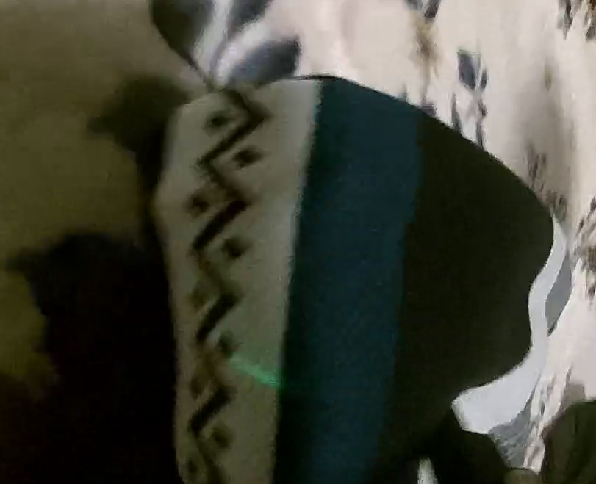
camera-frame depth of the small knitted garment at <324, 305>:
7 cm
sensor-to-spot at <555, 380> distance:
62 cm
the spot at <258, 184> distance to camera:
7 cm
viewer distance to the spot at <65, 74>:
7 cm
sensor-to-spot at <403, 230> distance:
8 cm
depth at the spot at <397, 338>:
7 cm
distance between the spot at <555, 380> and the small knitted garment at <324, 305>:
72 cm
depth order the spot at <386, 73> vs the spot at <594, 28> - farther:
the spot at <594, 28>
